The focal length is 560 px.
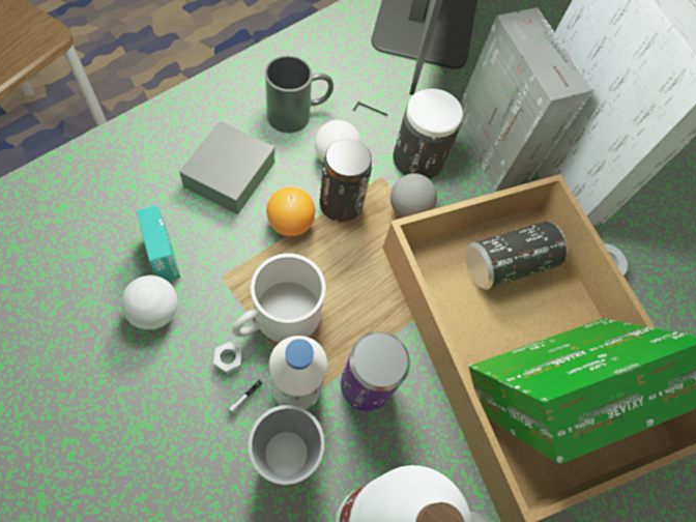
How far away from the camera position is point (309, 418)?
601 mm

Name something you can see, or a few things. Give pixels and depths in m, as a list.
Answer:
- box (520, 97): 0.734 m
- can (374, 370): 0.592 m
- cup (286, 444): 0.663 m
- jar (345, 179): 0.706 m

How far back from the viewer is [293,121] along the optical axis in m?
0.843

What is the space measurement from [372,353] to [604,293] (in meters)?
0.362

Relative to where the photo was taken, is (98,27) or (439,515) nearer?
(439,515)

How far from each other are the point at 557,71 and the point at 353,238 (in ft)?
1.111

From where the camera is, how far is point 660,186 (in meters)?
0.894

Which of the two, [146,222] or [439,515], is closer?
[439,515]

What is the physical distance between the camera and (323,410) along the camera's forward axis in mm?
689

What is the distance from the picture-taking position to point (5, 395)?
657mm

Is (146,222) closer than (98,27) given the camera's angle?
Yes

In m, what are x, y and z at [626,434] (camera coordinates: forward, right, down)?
(0.568, 0.280, 0.175)

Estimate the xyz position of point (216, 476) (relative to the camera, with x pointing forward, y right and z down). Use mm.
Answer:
(643, -153, 251)

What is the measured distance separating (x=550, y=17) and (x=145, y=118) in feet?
2.461

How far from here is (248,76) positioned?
0.907 m

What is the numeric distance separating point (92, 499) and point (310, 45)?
0.753 meters

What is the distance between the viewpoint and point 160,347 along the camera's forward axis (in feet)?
2.299

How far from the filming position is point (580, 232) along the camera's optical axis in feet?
2.532
